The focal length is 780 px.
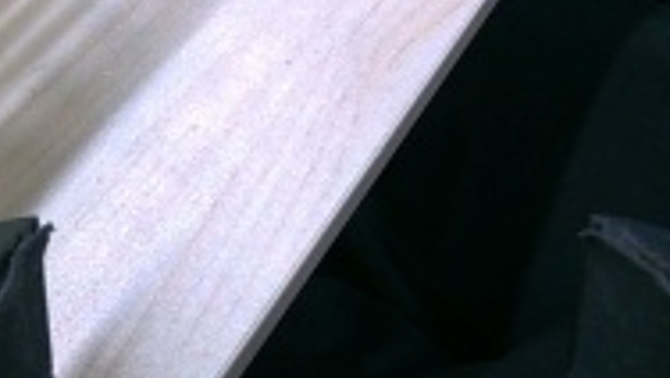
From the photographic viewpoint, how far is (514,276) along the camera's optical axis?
279mm

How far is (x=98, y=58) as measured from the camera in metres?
0.136

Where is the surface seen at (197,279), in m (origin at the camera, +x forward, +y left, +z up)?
(0.120, 0.022, -0.014)

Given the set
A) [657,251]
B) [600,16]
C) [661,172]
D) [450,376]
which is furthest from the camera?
[600,16]

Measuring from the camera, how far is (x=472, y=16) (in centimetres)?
15.2

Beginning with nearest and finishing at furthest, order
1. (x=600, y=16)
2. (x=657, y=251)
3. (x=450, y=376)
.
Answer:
(x=657, y=251) < (x=450, y=376) < (x=600, y=16)

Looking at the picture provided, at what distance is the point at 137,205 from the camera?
0.406 feet

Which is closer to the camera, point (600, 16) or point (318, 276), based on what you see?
point (318, 276)

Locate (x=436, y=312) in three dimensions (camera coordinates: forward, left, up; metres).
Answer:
(0.289, -0.036, -0.045)

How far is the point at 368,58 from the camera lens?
0.471 feet

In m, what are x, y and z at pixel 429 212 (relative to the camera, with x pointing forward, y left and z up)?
(0.292, -0.034, -0.009)

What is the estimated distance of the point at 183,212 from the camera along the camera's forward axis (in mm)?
125

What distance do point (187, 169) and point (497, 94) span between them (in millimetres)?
191

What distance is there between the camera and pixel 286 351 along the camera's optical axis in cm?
23.3

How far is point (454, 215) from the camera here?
0.289m

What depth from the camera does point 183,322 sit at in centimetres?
11.6

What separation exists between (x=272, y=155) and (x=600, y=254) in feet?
0.191

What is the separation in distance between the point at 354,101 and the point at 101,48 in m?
0.047

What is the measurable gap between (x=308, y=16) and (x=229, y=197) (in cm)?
4.1

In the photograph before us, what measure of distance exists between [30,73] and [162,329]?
5.3cm

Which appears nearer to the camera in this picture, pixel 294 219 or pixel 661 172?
pixel 294 219

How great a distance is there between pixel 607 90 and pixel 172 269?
216mm

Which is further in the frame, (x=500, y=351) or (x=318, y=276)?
(x=500, y=351)
